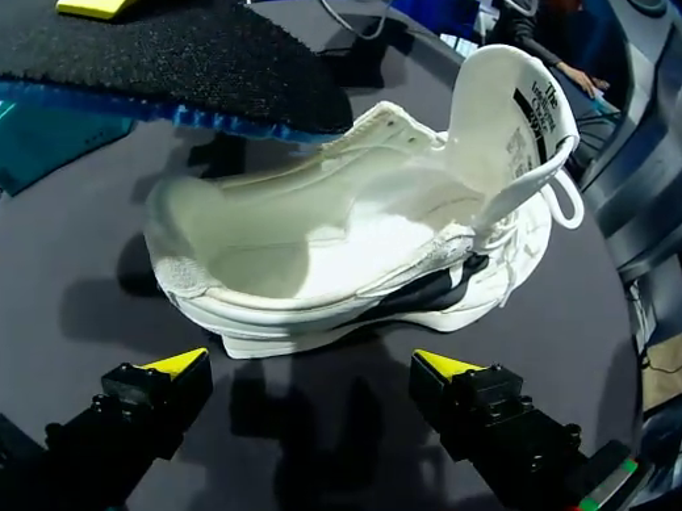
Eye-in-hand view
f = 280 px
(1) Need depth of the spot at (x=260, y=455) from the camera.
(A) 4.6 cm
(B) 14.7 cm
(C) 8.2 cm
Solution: B
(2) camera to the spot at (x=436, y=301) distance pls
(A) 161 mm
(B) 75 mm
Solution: A
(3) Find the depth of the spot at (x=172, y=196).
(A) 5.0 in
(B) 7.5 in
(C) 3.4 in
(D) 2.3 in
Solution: C
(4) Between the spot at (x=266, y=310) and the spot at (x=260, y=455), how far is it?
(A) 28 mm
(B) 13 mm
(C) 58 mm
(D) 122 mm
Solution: D
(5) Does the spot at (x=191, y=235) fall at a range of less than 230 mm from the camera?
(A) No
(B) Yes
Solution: B
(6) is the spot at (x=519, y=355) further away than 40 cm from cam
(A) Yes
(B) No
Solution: B
